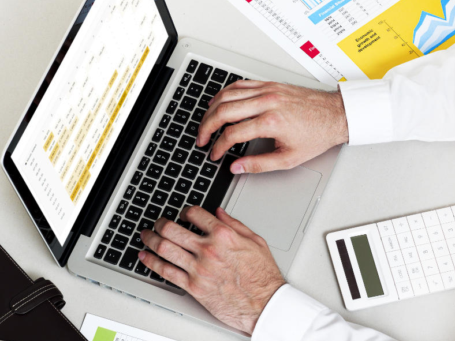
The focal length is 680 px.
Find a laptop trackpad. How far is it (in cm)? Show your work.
Pixel: (276, 203)
Opposite edges: (251, 228), (310, 169)
Size in the image = √((310 - 251)² + (228 - 169)²) = 83 px
True size ≈ 10.2 cm
Depth = focal length × true size / size in the image = 680 × 10.2 / 83 = 83.6 cm
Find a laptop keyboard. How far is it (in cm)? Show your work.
Pixel: (172, 172)
Opposite edges: (123, 269), (223, 71)
Size in the image = √((223 - 123)² + (269 - 71)²) = 222 px
True size ≈ 27.2 cm
Depth = focal length × true size / size in the image = 680 × 27.2 / 222 = 83.3 cm
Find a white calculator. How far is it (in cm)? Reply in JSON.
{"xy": [407, 257], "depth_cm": 78.3}
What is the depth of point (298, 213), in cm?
81.0
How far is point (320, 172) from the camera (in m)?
0.834
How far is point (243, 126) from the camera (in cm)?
81.2
